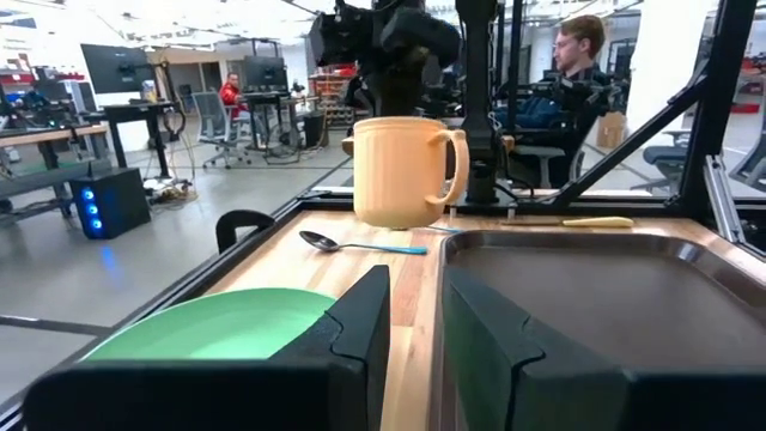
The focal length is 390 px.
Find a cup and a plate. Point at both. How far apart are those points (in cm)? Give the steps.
Cup: pixel (400, 143), depth ~ 31.5 cm
Plate: pixel (232, 325), depth ~ 40.6 cm
Offset across the image ~ 24.4 cm
Depth offset = 40.6 - 31.5 = 9.1 cm
Straight-line distance = sqrt(offset across the image**2 + depth offset**2) = sqrt(24.4**2 + 9.1**2) = 26.0 cm
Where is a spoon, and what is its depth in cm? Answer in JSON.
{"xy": [315, 238], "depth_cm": 61.4}
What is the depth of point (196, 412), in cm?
3.6
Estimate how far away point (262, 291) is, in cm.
42.3
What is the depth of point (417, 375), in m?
0.347
